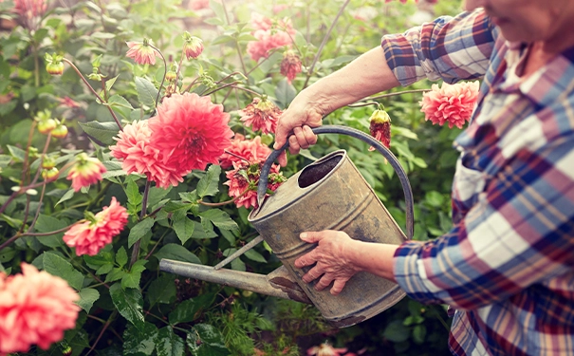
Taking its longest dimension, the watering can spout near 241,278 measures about 22.0 centimetres.
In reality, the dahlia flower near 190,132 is 10.8 centimetres wide.
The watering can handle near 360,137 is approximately 19.9 centimetres in width.
